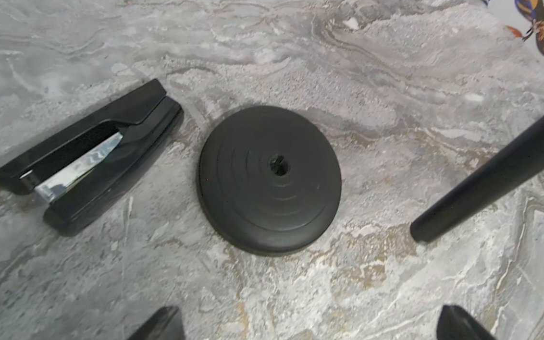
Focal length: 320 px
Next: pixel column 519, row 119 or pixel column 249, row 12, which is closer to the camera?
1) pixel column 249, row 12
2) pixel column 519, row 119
1

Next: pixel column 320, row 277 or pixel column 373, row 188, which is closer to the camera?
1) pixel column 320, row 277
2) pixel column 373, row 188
1

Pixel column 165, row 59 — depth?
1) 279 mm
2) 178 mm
1

